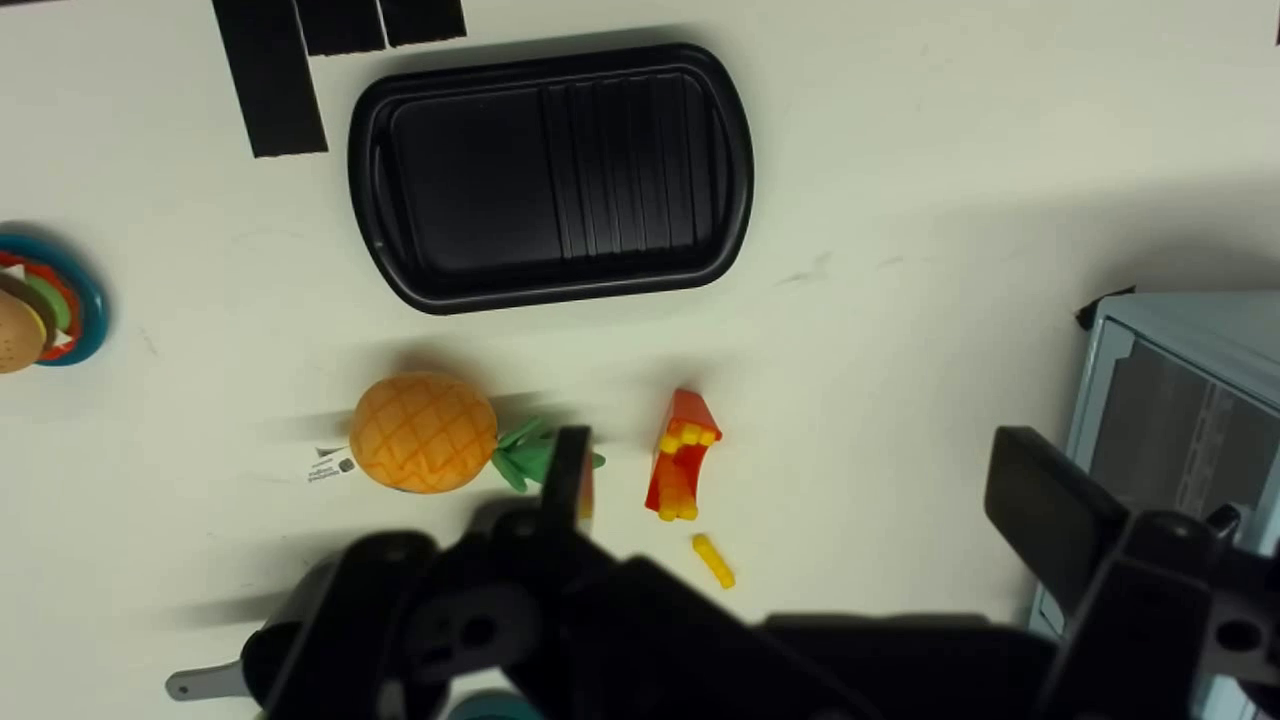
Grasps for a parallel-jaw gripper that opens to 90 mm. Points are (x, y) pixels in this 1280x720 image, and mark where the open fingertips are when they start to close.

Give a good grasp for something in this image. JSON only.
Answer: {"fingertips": [[672, 381], [702, 456]]}

